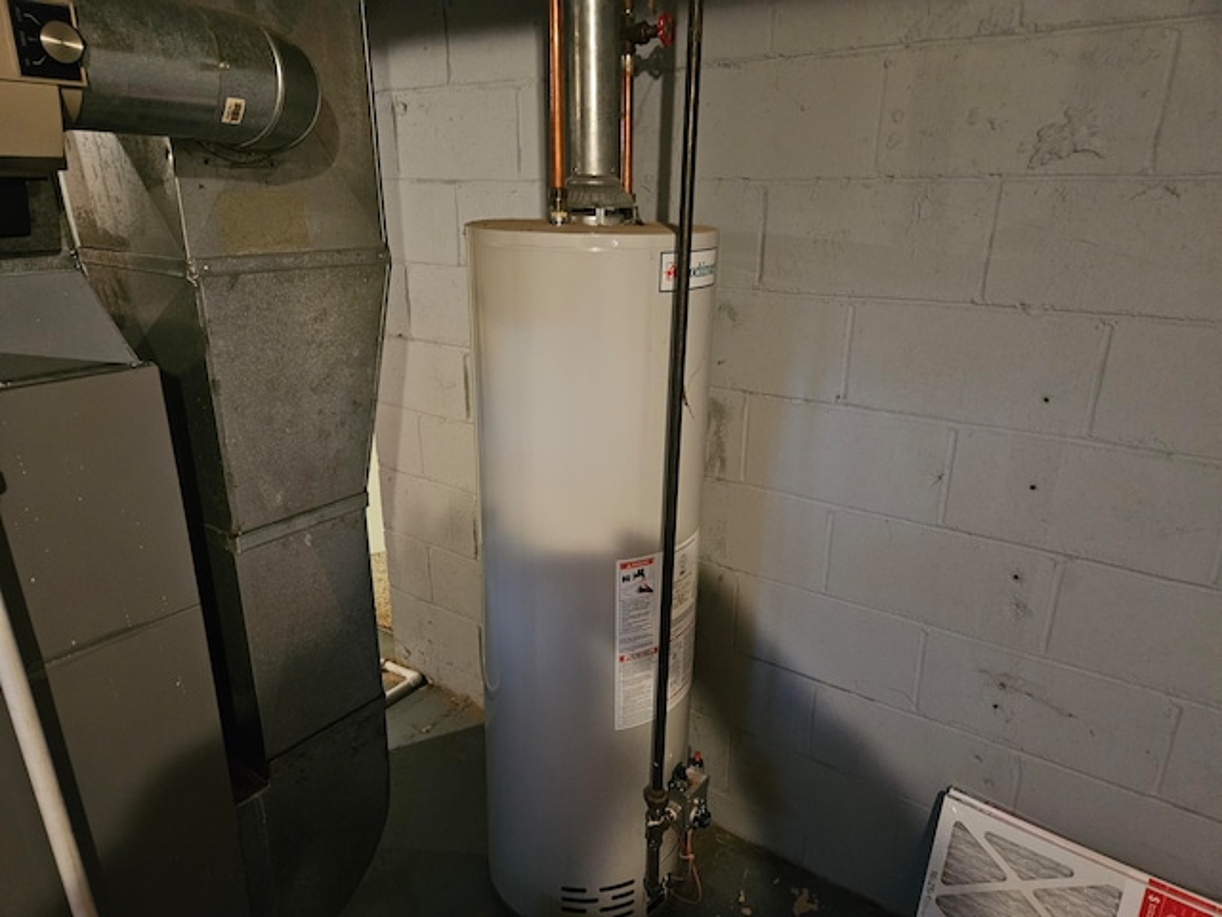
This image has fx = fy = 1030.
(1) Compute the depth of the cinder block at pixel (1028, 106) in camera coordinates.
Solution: approx. 1.35 metres
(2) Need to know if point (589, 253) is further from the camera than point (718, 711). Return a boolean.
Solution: false
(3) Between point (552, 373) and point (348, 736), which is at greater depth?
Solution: point (348, 736)
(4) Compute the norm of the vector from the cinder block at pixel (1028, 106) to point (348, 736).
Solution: approx. 1.45 metres
